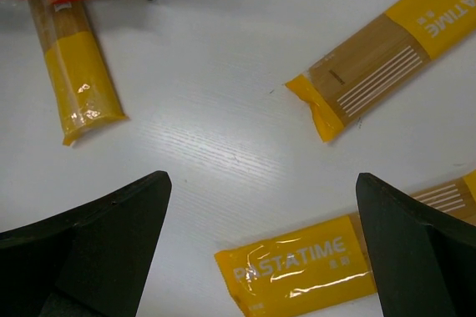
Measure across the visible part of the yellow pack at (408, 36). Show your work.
Actual size ~ 8.5 cm
Opposite edges: (388, 9), (429, 63)
Size in pixels = sqrt((429 - 388)**2 + (63 - 9)**2) = 68 px
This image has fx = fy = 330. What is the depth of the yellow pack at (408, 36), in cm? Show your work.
Distance from the camera = focal length * actual size / size in pixels = 330 * 8.5 / 68 = 41.2 cm
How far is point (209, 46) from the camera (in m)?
0.455
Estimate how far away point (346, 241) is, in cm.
35.5
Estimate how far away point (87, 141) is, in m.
0.459
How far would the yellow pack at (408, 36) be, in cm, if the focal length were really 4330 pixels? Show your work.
Distance from the camera = focal length * actual size / size in pixels = 4330 * 8.5 / 68 = 541.2 cm
